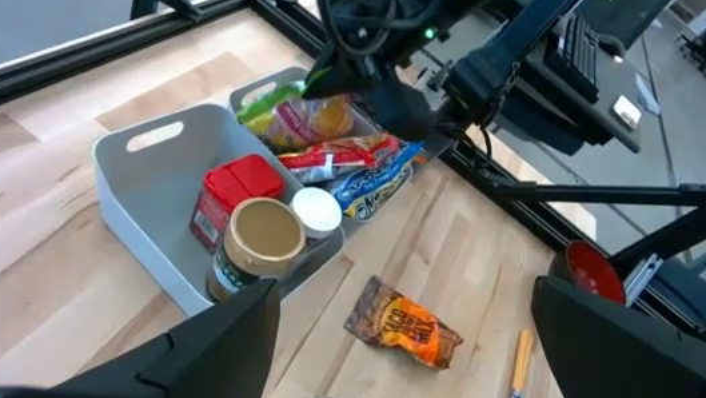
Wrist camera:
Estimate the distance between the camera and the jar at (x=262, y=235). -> 32.3 cm
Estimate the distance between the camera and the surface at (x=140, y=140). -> 44.3 cm
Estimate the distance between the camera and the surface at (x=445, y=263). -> 56.1 cm
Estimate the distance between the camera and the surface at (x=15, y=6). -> 156.2 cm
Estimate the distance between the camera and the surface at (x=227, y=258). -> 32.7 cm
